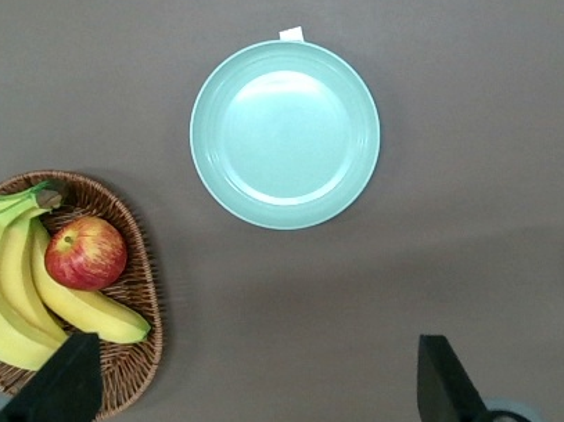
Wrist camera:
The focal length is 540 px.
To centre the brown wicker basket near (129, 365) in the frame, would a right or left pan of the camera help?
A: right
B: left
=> B
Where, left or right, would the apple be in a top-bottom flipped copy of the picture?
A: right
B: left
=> B
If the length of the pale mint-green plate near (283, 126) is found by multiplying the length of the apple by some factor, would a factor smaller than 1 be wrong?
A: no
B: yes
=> B
